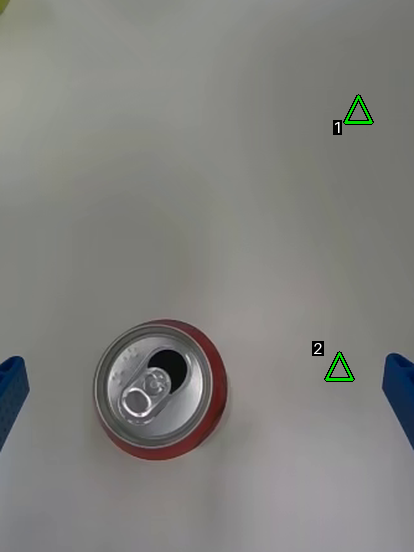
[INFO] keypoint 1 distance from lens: 16 inches
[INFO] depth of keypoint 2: 14 inches
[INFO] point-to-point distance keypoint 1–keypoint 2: 9 inches
